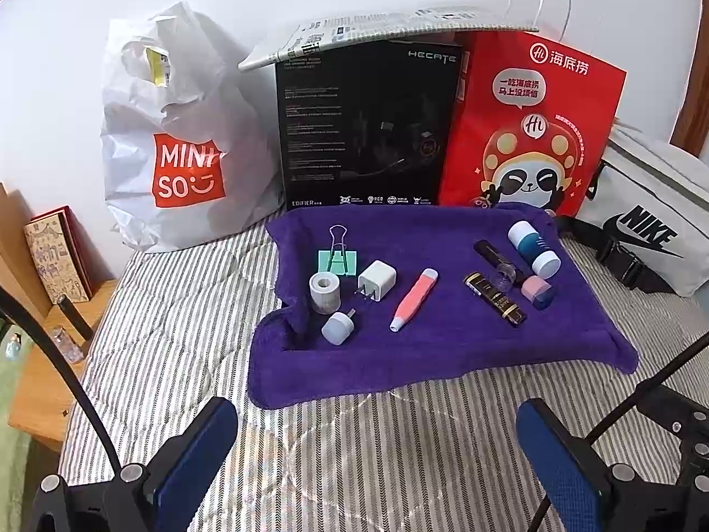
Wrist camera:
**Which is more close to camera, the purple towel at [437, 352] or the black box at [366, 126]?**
the purple towel

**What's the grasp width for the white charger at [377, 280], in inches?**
approximately 1.6 in

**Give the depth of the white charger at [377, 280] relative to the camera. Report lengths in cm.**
approximately 32.8 cm

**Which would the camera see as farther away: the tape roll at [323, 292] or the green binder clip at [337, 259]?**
the green binder clip

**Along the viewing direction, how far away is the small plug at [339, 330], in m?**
approximately 0.295 m

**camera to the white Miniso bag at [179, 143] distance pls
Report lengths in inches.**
approximately 10.8 in

